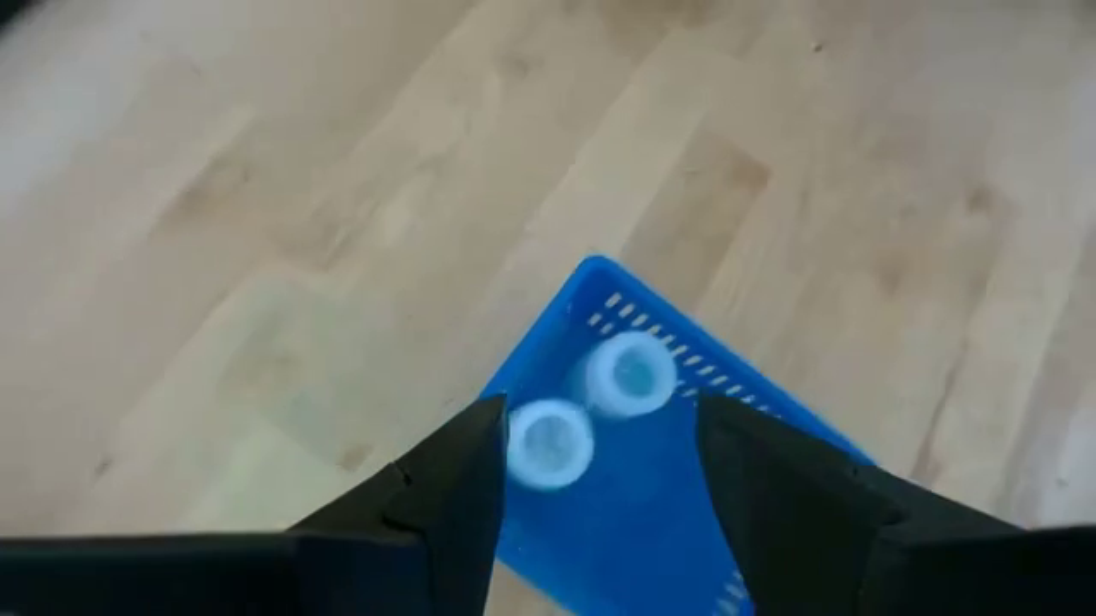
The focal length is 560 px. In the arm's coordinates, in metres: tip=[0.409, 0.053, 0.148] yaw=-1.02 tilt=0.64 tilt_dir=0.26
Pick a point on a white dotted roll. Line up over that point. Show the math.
White dotted roll: pixel (550, 445)
Where the gripper would land: (530, 434)
Gap right in the picture ~ 0.007 m
Gap up in the picture ~ -0.004 m
Picture right, in the arm's axes = (cos(yaw), sin(yaw)) = (cos(-1.02), sin(-1.02)) = (0.523, -0.852)
Picture up, in the arm's axes = (-sin(yaw), cos(yaw)) = (0.852, 0.523)
Move = gap right * picture right + gap up * picture up = 0.007 * (0.523, -0.852) + (-0.004) * (0.852, 0.523) = (0.000, -0.008) m
Target = tip + move = (0.409, 0.053) + (0.000, -0.008) = (0.409, 0.045) m
Distance to move = sqrt(0.000**2 + (-0.008)**2) = 0.008 m
Lined up to begin with (within 0.02 m)? 0.008 < 0.02, so yes
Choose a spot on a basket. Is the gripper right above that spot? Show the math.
Basket: pixel (613, 544)
Where the gripper would land: (530, 434)
Gap right in the picture ~ 0.048 m
Gap up in the picture ~ -0.046 m
Picture right, in the arm's axes = (cos(yaw), sin(yaw)) = (cos(-1.02), sin(-1.02)) = (0.523, -0.852)
Picture up, in the arm's axes = (-sin(yaw), cos(yaw)) = (0.852, 0.523)
Move = gap right * picture right + gap up * picture up = 0.048 * (0.523, -0.852) + (-0.046) * (0.852, 0.523) = (-0.014, -0.065) m
Target = tip + move = (0.409, 0.053) + (-0.014, -0.065) = (0.395, -0.012) m
Distance to move = sqrt((-0.014)**2 + (-0.065)**2) = 0.066 m
Lined up (within 0.02 m)? 0.066 >= 0.02, so no
